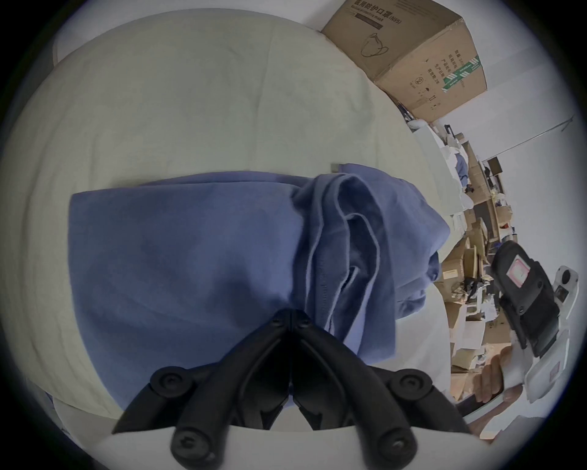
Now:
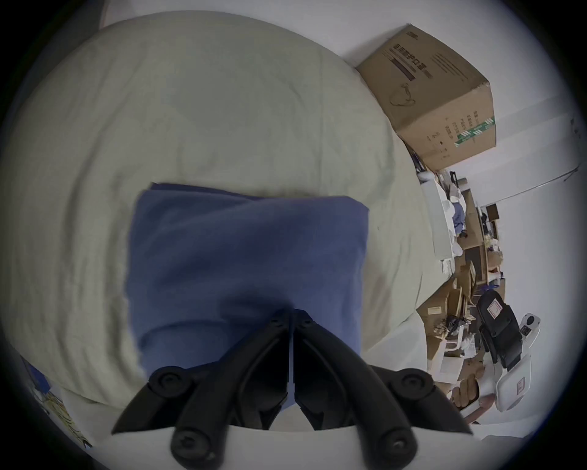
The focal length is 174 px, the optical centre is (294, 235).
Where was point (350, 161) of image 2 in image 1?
[306, 101]
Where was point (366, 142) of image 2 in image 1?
[331, 85]
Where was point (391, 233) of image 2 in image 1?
hidden
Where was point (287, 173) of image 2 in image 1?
[205, 122]
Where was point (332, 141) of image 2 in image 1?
[278, 84]
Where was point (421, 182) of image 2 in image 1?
[412, 130]
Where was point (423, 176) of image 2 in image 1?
[414, 124]
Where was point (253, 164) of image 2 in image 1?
[162, 124]
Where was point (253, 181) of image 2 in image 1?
[159, 141]
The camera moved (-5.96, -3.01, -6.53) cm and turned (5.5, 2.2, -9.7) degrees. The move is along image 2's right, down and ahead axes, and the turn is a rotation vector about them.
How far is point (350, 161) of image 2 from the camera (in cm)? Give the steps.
Same point in image 1: (306, 101)
Lens distortion: too large to triangulate
Depth by eye ≈ 27.3 cm
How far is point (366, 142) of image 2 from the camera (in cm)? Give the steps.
Same point in image 1: (331, 85)
Lens distortion: too large to triangulate
Depth by eye ≈ 33.4 cm
